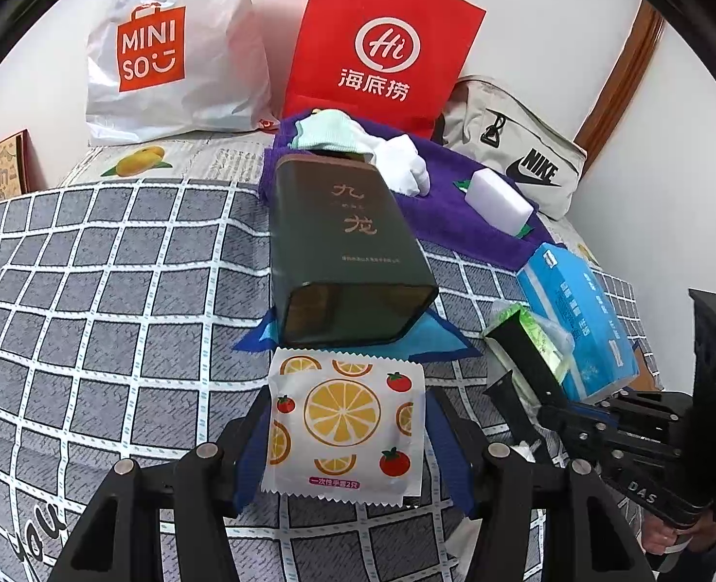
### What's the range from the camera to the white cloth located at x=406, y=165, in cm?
26.9 centimeters

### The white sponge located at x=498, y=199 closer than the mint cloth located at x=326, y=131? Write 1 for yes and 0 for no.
0

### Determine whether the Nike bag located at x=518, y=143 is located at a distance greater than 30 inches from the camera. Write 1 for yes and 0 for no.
0

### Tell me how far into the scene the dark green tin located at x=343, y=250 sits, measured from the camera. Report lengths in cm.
14.3 centimeters

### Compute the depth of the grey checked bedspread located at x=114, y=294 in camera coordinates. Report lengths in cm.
14.7 centimeters

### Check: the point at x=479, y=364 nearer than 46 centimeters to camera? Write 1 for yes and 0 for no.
1

